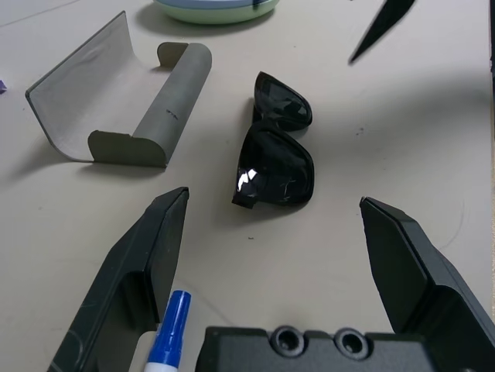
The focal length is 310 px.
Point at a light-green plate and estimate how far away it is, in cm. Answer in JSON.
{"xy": [233, 15], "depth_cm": 38.2}
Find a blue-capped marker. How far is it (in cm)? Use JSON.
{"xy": [164, 358], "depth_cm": 12.8}
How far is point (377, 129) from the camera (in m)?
0.249
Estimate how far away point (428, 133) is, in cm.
24.4
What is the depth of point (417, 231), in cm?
9.4
